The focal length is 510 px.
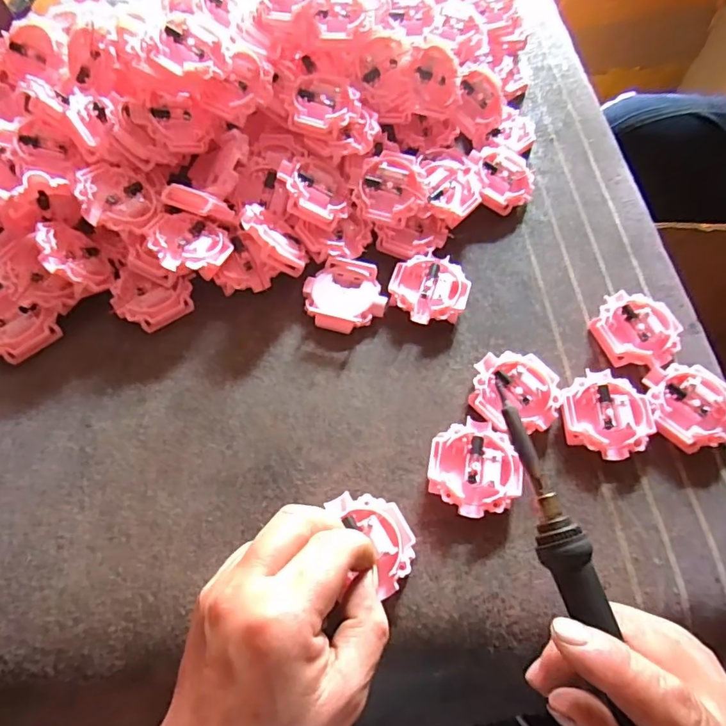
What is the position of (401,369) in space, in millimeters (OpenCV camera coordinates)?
(25, 4, 330)

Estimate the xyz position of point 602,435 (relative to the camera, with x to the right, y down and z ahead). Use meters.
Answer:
(0.143, 0.043, 0.301)

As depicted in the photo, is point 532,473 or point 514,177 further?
point 514,177

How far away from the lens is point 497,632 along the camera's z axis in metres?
0.27

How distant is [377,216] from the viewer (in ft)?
1.16

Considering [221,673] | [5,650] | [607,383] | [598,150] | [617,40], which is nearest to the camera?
[221,673]

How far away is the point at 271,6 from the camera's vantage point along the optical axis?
355mm

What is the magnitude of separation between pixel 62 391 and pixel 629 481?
0.35 metres

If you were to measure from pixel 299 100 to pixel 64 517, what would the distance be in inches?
12.03

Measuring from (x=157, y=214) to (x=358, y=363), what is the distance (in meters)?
0.17

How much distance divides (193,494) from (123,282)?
0.506ft

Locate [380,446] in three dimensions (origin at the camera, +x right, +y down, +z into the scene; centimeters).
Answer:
(1.1, 5.0, 30.6)

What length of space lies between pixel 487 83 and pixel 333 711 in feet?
1.40

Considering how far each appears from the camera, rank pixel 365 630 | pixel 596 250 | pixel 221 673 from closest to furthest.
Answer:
pixel 221 673 → pixel 365 630 → pixel 596 250

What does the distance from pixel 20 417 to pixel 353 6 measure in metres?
0.36

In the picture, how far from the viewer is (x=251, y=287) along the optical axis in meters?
0.34

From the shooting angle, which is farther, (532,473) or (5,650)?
(5,650)

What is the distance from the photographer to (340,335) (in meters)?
0.34

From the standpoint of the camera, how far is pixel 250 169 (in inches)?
14.27

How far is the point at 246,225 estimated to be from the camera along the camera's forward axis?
0.32 meters

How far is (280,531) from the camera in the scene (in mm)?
230

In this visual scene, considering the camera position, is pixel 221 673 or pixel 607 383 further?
pixel 607 383

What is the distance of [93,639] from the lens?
25.8cm
